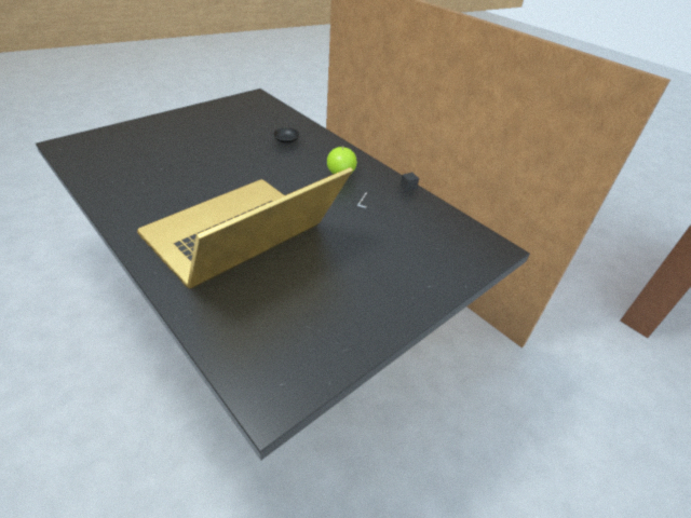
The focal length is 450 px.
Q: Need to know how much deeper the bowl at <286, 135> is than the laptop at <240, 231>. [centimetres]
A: Around 59 centimeters, I think.
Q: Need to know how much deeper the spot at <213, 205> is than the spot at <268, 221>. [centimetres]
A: Around 24 centimeters, I think.
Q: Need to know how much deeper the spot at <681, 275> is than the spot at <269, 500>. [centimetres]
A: Around 33 centimeters, I think.
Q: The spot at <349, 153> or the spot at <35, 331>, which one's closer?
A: the spot at <349, 153>
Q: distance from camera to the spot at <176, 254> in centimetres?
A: I'd say 96 centimeters.
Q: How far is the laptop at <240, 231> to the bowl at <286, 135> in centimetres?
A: Straight line: 68 centimeters.
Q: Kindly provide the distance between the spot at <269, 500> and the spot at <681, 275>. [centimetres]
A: I'd say 151 centimeters.
